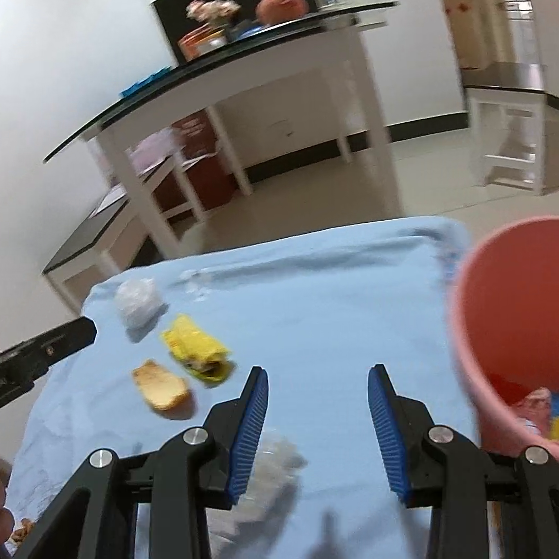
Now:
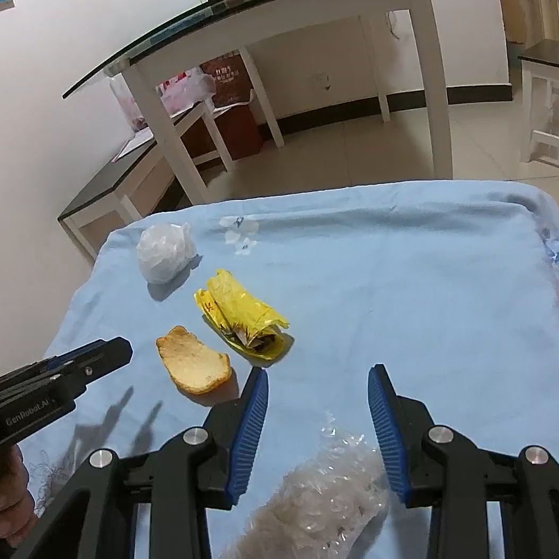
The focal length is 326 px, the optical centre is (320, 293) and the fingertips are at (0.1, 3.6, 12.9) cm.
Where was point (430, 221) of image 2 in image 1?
[345, 260]
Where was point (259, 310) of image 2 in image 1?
[206, 342]
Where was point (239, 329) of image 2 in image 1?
[193, 358]
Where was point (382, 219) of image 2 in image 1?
[305, 264]
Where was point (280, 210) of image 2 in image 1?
[228, 263]
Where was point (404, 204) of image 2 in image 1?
[323, 248]
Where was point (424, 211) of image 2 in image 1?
[339, 253]
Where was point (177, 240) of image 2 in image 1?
[147, 291]
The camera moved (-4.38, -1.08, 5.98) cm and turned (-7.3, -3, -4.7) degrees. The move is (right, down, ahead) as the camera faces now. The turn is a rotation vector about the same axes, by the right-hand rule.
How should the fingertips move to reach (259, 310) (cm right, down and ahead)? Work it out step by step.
In image 1: (206, 342)
Lens distortion: too large to triangulate
Depth by eye ≈ 21.1 cm
Right of the camera = (x − centre x) × depth / focal length = (259 − 320) × 21.1 / 326 = -3.9 cm
Down from the camera = (y − centre y) × depth / focal length = (310 − 293) × 21.1 / 326 = 1.1 cm
From the fingertips = (right, down, depth) − fingertips = (-3.9, 1.1, 21.1) − (0.1, 3.6, 12.9) = (-4.0, -2.5, 8.2) cm
Between the fingers? no
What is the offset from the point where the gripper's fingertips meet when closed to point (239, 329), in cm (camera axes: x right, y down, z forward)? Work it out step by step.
In image 1: (193, 358)
Lens distortion: too large to triangulate
Depth by eye ≈ 21.0 cm
Right of the camera = (x − centre x) × depth / focal length = (239 − 320) × 21.0 / 326 = -5.2 cm
Down from the camera = (y − centre y) × depth / focal length = (329 − 293) × 21.0 / 326 = 2.3 cm
From the fingertips = (right, down, depth) − fingertips = (-5.2, 2.3, 21.0) − (0.1, 3.6, 12.9) = (-5.3, -1.3, 8.1) cm
Between the fingers? no
